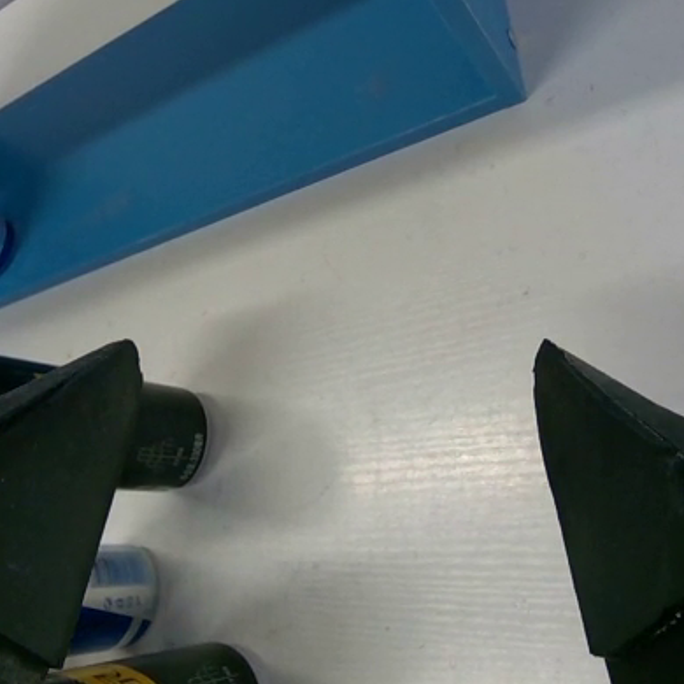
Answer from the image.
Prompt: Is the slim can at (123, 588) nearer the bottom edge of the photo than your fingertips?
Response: yes

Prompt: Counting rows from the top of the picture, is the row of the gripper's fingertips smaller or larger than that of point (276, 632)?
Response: smaller

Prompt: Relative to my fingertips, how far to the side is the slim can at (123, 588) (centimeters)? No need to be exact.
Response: left by 11 cm

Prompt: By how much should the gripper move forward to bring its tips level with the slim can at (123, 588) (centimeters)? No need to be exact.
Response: approx. 2 cm

